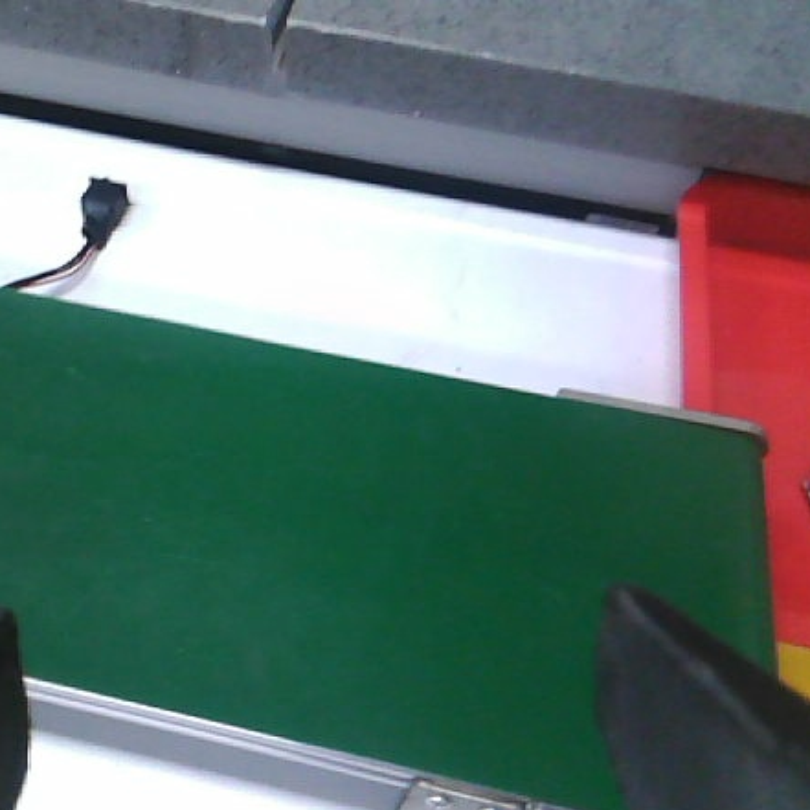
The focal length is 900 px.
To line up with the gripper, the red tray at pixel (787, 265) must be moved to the left in this image.
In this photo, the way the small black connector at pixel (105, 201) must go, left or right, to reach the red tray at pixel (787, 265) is right.
